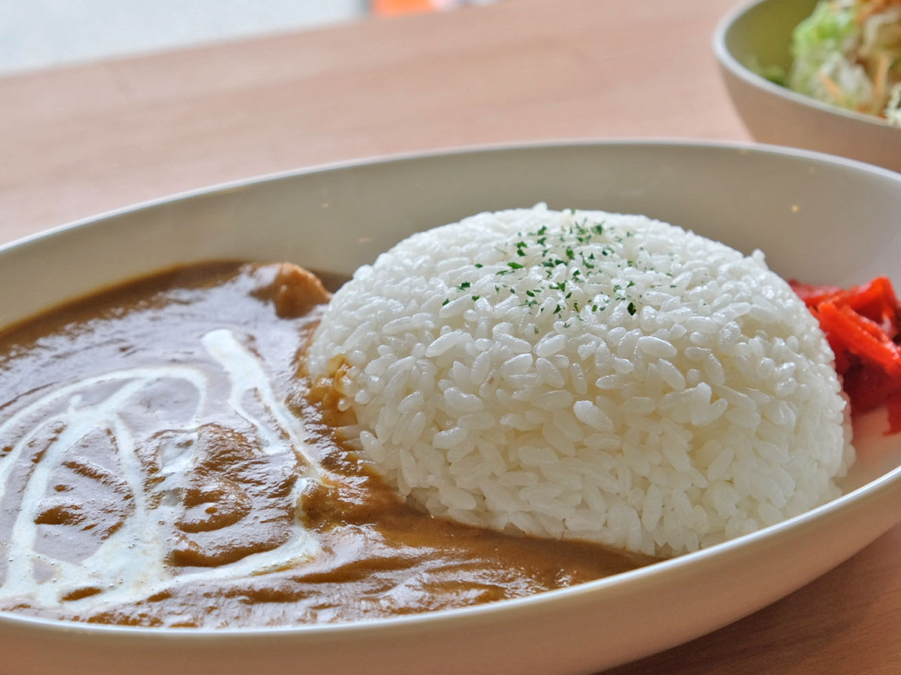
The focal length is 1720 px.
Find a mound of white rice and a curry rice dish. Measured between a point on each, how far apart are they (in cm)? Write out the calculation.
Mound of white rice: at (587, 382), depth: about 35.0 cm
Curry rice dish: at (213, 464), depth: about 34.8 cm
Gap in the image plane: about 7.8 cm
Depth gap = 35.0 - 34.8 = 0.2 cm
Total distance = sqrt(gap in the image plane^2 + depth gap^2) = sqrt(7.8^2 + 0.2^2) = 7.8 cm
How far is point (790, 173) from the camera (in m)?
0.425
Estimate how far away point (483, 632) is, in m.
0.275
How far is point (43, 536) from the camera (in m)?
0.330
